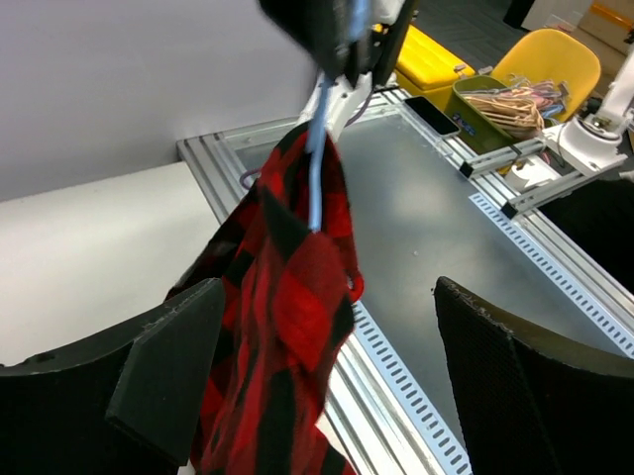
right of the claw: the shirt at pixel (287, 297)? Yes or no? No
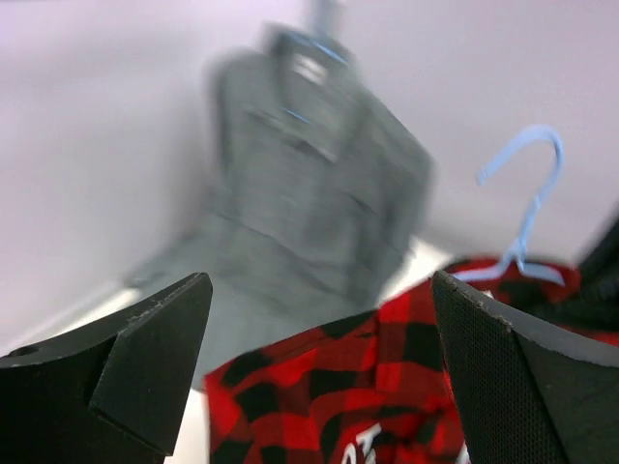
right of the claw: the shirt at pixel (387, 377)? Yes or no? Yes
